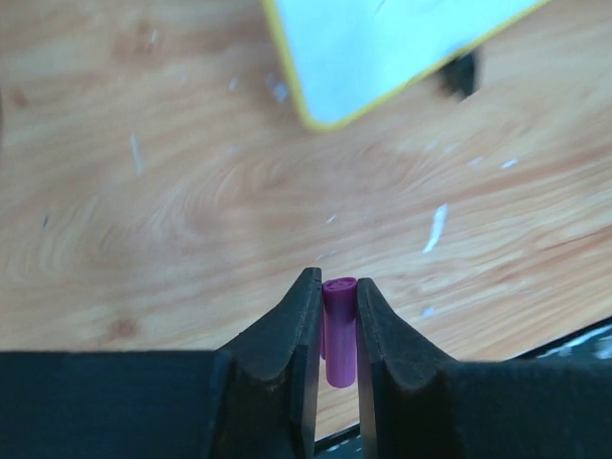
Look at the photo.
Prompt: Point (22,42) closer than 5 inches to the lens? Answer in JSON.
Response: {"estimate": false}

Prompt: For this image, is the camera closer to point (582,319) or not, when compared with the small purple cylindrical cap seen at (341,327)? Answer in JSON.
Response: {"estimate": false}

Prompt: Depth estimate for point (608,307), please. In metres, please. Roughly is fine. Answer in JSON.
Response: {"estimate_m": 0.32}

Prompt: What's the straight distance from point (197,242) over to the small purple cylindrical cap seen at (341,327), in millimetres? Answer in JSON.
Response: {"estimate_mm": 153}

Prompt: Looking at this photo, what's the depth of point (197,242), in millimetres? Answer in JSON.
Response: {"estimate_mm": 272}

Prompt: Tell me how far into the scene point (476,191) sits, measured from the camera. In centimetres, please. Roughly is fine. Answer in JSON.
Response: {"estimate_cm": 29}

